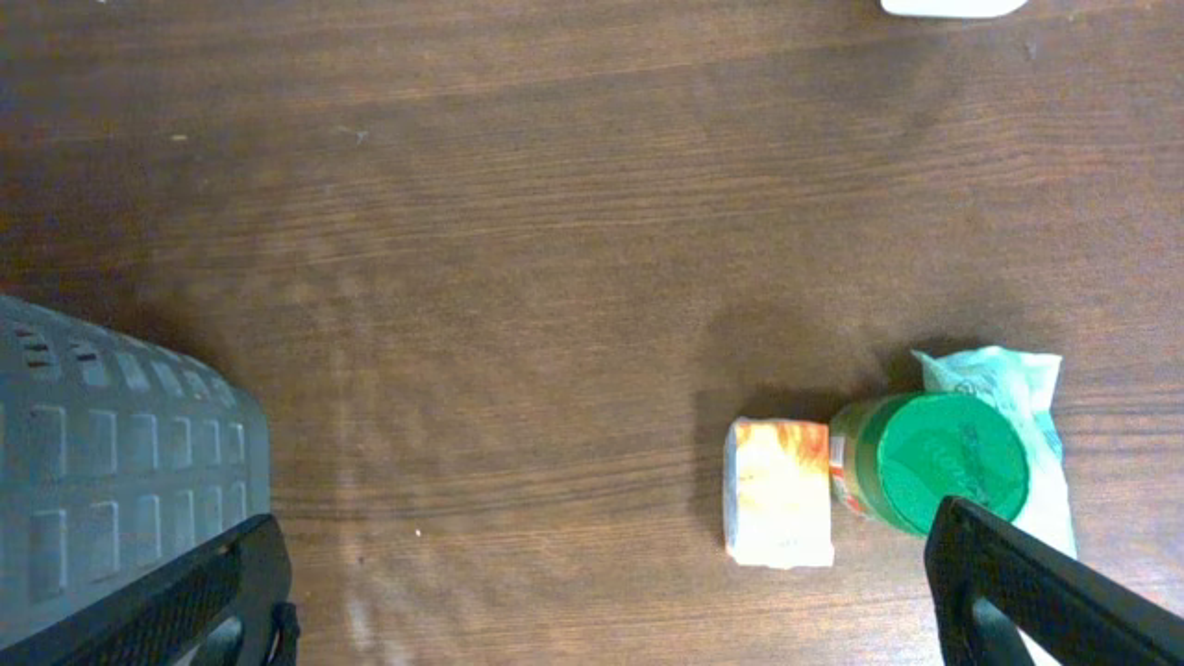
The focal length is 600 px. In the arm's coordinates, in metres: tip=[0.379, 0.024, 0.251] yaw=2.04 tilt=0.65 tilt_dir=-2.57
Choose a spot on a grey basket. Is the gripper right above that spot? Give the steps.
Grey basket: at (134, 437)
Going straight down, the gripper lands at: (625, 477)
Error right in the image ≈ -0.195 m
Error up in the image ≈ 0.018 m
Image right, in the arm's axes = (cos(yaw), sin(yaw)) = (cos(2.04), sin(2.04)) = (-0.452, 0.892)
Image up, in the arm's axes = (-sin(yaw), cos(yaw)) = (-0.892, -0.452)
Move = error right × image right + error up × image up = -0.195 × (-0.452, 0.892) + 0.018 × (-0.892, -0.452) = (0.072, -0.182) m
Goal = tip + move = (0.379, 0.024) + (0.072, -0.182) = (0.451, -0.158) m
Distance to move = √(0.072² + (-0.182)²) = 0.196 m
Lined up (within 0.02 m)? 0.196 ≥ 0.02, so no
